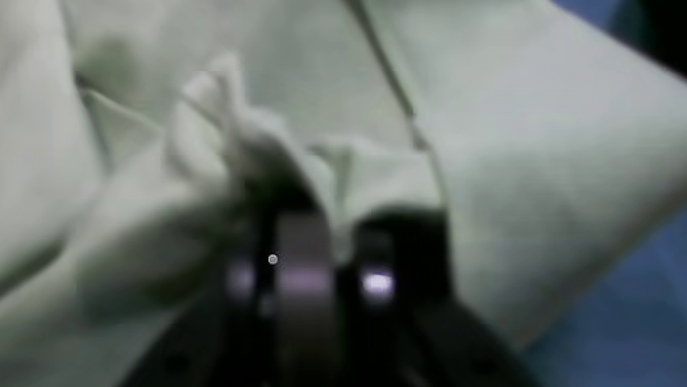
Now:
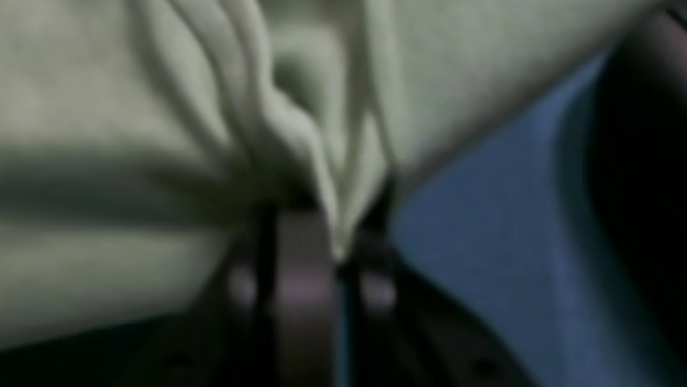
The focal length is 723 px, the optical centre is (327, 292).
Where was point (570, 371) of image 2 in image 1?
out of view
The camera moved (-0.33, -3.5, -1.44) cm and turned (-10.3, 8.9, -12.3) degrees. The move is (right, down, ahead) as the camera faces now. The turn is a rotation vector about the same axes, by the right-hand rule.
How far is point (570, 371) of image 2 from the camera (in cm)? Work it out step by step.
Match in image 1: out of view, so can't triangulate
Depth by eye ≈ 18.5 cm
